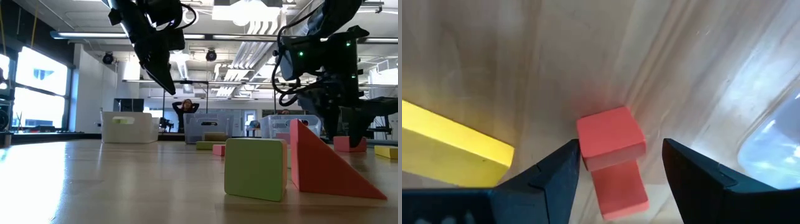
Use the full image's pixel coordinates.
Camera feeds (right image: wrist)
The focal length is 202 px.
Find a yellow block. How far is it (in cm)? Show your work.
Position in the image: (452, 152)
Opposite edges: (436, 179), (459, 124)
Span in the image = sqrt((459 - 436)**2 + (179 - 124)**2) = 60 px
Physical span ~ 2.9 cm
Distance = focal length * physical span / span in the image = 202 * 2.9 / 60 = 9.8 cm
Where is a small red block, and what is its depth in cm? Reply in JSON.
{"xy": [610, 137], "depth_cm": 9.8}
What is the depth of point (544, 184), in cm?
6.0
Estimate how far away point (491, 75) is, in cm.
9.0
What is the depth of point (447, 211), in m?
0.036
